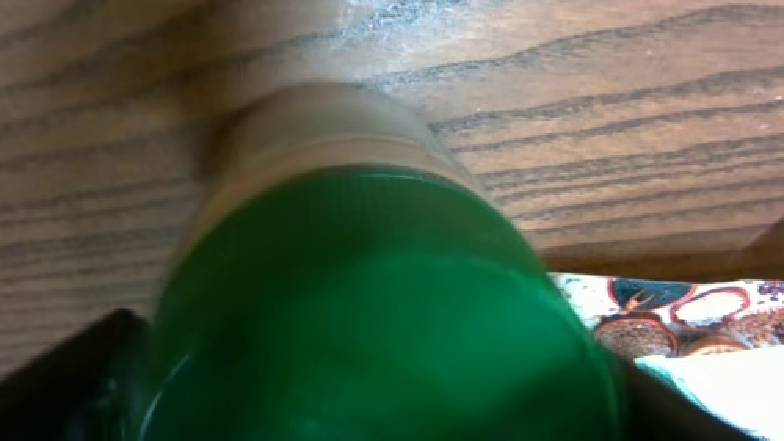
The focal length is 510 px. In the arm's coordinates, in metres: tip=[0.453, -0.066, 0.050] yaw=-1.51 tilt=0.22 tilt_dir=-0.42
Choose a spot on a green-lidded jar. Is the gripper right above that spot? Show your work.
Green-lidded jar: at (364, 317)
Spot straight below the gripper: (317, 227)
Offset right in the picture ≈ -0.001 m
Offset up in the picture ≈ 0.024 m (as if seen from straight overhead; perspective puts the point's pixel below the landing spot)
Picture right, in the arm's axes = (cos(yaw), sin(yaw)) = (cos(-1.51), sin(-1.51)) = (0.061, -0.998)
Picture up, in the arm's axes = (-sin(yaw), cos(yaw)) = (0.998, 0.061)
Move = offset right · picture right + offset up · picture up = -0.001 · (0.061, -0.998) + 0.024 · (0.998, 0.061) = (0.024, 0.002) m
Target = tip + move = (0.453, -0.066) + (0.024, 0.002) = (0.477, -0.064) m
Distance to move = √(0.024² + 0.002²) = 0.024 m
Lined up (within 0.02 m)? 0.024 ≥ 0.02, so no
